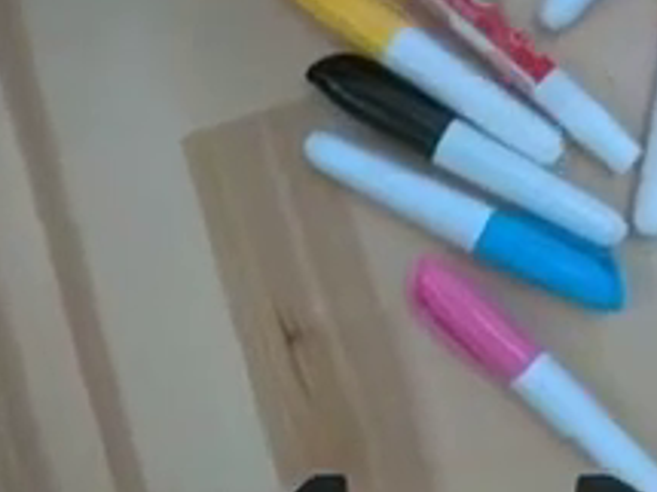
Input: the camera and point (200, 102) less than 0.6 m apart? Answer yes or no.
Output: Yes
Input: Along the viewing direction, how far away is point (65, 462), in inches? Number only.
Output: 10.5
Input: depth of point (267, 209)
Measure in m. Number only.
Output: 0.265
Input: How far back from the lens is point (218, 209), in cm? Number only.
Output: 26.7
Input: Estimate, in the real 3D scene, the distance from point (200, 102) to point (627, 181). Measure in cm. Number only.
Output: 11.3
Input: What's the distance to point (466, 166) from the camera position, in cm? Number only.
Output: 24.8
